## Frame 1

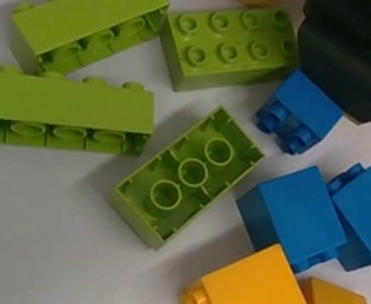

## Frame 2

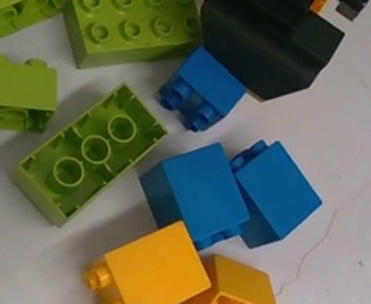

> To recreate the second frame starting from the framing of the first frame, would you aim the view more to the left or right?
right
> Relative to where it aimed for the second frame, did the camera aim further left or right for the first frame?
left
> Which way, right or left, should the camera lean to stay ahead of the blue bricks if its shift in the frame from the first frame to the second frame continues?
left
